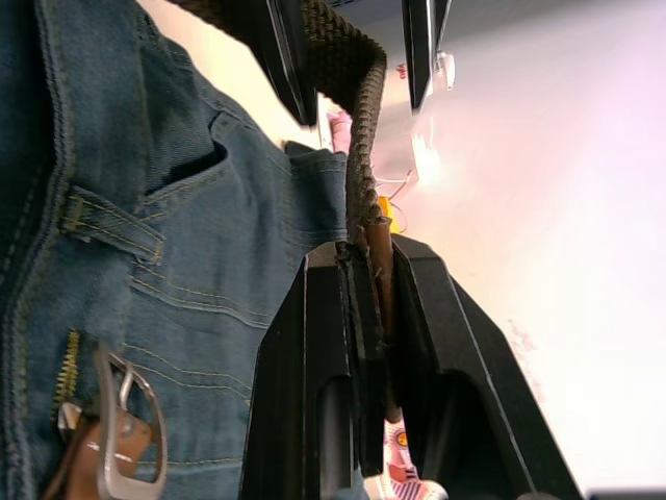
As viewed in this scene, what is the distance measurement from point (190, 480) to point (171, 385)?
4.2 centimetres

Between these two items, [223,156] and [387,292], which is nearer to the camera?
[387,292]

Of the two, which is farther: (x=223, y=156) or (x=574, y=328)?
(x=574, y=328)

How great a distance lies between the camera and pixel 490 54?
2.662 feet

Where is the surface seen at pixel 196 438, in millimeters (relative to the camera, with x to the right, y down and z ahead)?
(-61, 89, 182)

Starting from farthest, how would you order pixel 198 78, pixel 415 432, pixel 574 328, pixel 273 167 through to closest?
pixel 574 328 → pixel 273 167 → pixel 198 78 → pixel 415 432

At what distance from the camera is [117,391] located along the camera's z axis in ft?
0.429

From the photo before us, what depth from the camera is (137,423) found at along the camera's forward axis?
0.134m

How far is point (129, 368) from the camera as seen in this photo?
14.1 cm

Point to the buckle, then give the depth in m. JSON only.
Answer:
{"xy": [124, 432], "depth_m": 0.126}

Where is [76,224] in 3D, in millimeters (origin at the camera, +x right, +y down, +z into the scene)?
(-82, -5, 131)

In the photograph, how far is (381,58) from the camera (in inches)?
5.26

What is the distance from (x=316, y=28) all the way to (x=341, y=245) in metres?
0.087

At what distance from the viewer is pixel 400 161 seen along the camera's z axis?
73.1 cm

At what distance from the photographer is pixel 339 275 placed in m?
0.071

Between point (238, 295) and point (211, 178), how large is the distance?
0.070 meters

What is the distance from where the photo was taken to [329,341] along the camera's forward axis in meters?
0.061
